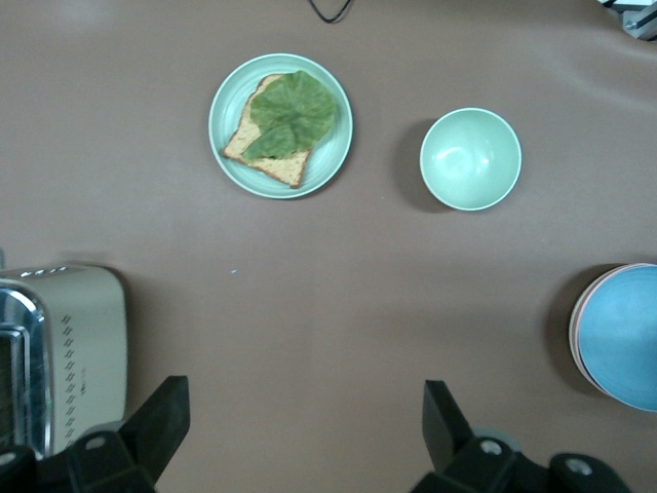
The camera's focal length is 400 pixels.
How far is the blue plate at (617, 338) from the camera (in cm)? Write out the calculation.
Real span ≈ 17.7 cm
Edge pixels: (617, 273), (617, 399)
Span in pixels = 399 - 273 = 126 px
Depth = focal length * real span / span in pixels = 400 * 17.7 / 126 = 56.2 cm
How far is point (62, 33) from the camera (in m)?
0.567
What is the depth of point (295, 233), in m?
0.582
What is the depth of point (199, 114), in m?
0.573
